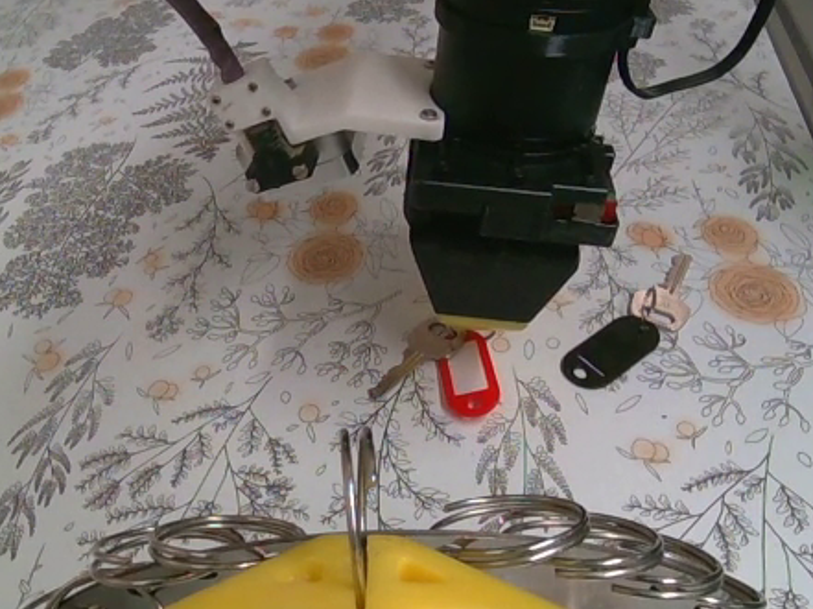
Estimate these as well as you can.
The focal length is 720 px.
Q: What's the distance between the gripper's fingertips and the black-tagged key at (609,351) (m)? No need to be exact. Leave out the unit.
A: 0.24
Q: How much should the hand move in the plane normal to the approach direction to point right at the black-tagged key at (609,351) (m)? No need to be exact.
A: right 0.11 / down 0.08
